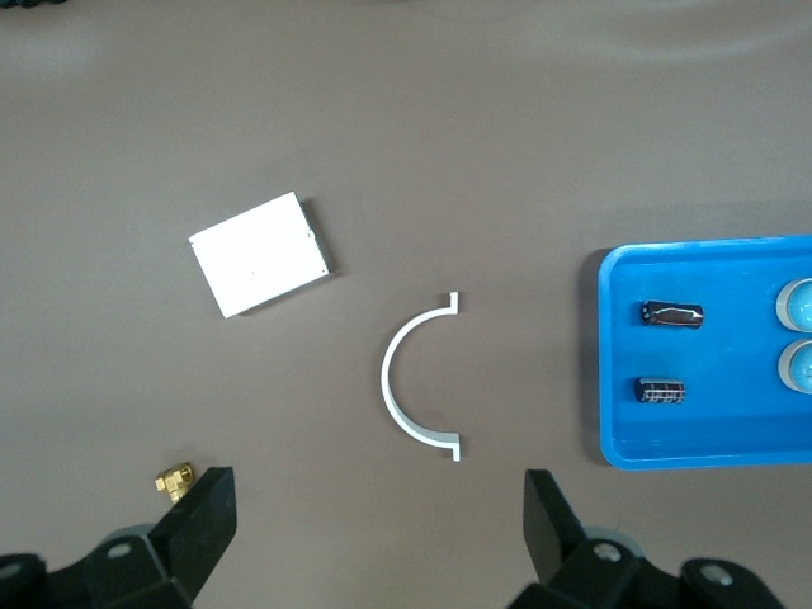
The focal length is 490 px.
**Question:** After going 76 centimetres forward, am I still short of the white curved bracket at (435, 438)? Reply YES or NO.
**Answer:** NO

**Question:** Must the jaws be moved left so they line up with the white curved bracket at (435, 438)? Reply YES or NO.
**Answer:** NO

